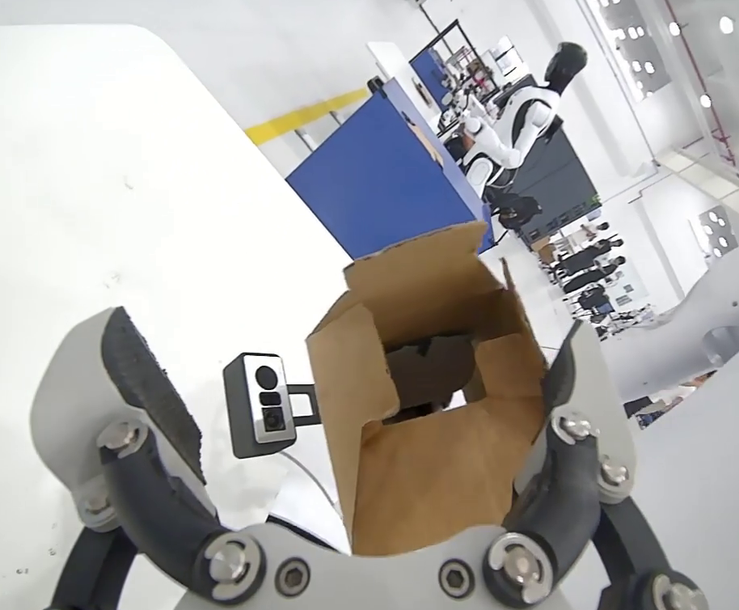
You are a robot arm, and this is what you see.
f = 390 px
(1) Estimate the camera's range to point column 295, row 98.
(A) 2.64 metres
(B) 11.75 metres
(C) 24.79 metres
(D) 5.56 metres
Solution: (A) 2.64 metres
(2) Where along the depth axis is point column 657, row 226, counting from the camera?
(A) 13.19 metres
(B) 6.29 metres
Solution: (B) 6.29 metres
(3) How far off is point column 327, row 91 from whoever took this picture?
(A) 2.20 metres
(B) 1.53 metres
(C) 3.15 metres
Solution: (C) 3.15 metres
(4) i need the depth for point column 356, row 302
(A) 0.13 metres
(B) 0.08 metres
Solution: (A) 0.13 metres
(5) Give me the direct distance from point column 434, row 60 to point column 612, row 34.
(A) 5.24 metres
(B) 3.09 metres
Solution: (A) 5.24 metres
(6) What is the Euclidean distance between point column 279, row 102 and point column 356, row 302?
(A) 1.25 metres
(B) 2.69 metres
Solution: (B) 2.69 metres
